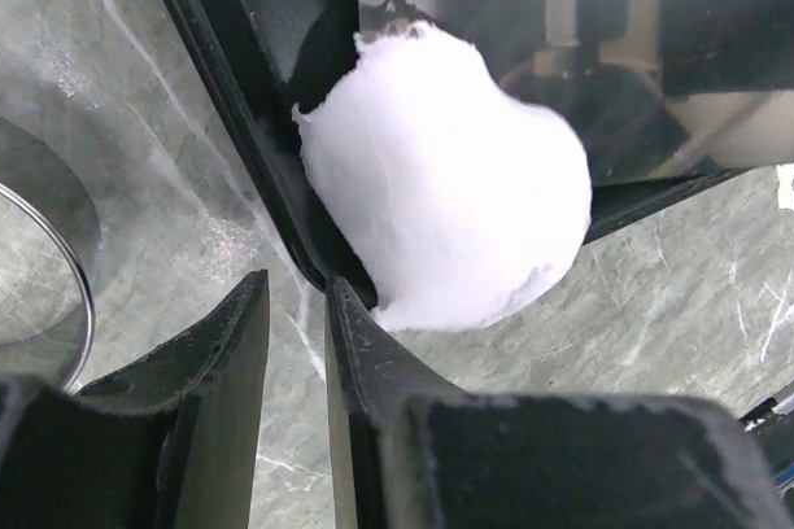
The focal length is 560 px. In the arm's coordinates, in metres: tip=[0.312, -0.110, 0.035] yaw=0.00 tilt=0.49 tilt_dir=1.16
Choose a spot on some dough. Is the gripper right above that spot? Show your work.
Dough: pixel (448, 186)
Going straight down, the gripper lands at: (285, 247)
Offset right in the picture ≈ 0.034 m
Offset up in the picture ≈ 0.031 m
Picture right, in the arm's axes = (cos(yaw), sin(yaw)) = (cos(0.00), sin(0.00)) = (1.000, 0.000)
Picture up, in the arm's axes = (-sin(yaw), cos(yaw)) = (0.000, 1.000)
Move = offset right · picture right + offset up · picture up = 0.034 · (1.000, 0.000) + 0.031 · (0.000, 1.000) = (0.034, 0.031) m
Goal = tip + move = (0.312, -0.110) + (0.034, 0.031) = (0.346, -0.079) m
Length of the move = √(0.034² + 0.031²) = 0.046 m
Lined up (within 0.02 m)? 0.046 ≥ 0.02, so no
